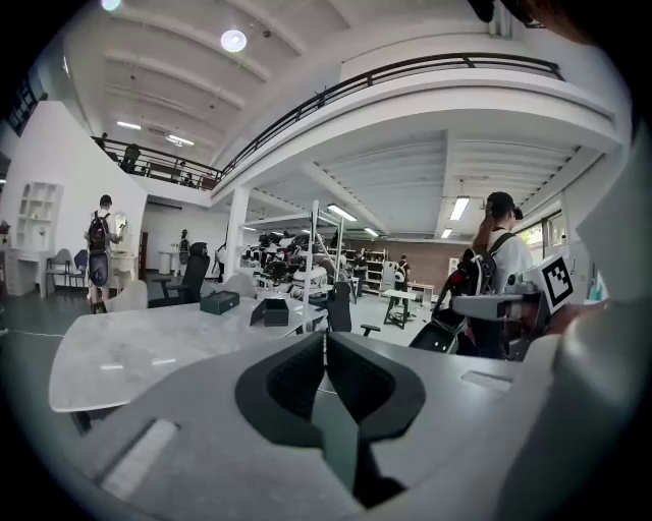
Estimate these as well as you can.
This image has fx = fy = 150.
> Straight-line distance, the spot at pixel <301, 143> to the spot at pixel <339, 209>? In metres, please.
1.72
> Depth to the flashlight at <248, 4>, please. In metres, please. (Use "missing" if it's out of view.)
missing
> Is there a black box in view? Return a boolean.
true
